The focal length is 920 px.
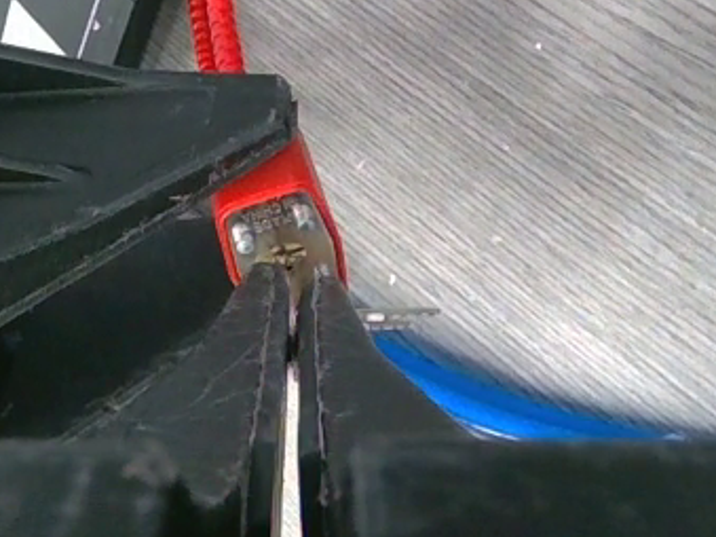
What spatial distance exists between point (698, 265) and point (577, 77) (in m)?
0.048

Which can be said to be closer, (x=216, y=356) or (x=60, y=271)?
(x=216, y=356)

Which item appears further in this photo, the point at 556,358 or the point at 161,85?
the point at 556,358

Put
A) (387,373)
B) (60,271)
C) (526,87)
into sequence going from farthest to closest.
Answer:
1. (526,87)
2. (60,271)
3. (387,373)

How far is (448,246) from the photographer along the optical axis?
238 mm

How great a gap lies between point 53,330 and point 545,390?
0.401ft

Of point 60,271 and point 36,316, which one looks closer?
point 60,271

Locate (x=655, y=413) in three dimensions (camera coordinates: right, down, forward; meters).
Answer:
(0.069, 0.033, 0.219)

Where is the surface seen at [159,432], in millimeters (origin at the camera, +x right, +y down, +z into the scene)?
(-18, 15, 82)

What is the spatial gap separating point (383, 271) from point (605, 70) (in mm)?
85

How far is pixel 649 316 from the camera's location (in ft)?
0.693

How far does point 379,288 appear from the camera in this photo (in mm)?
257

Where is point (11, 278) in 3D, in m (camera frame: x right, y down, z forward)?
(-0.051, 0.001, 0.132)

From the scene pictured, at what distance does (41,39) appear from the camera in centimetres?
28.1

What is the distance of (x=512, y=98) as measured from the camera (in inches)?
8.36

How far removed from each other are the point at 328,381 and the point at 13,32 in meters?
0.238

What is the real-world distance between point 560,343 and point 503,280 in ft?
0.067

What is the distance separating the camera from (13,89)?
0.513ft

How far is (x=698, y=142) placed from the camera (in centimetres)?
19.1

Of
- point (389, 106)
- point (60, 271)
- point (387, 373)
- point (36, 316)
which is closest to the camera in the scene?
point (387, 373)

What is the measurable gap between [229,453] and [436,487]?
4.4 centimetres

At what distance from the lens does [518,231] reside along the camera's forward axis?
0.734ft

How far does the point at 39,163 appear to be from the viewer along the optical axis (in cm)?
14.3
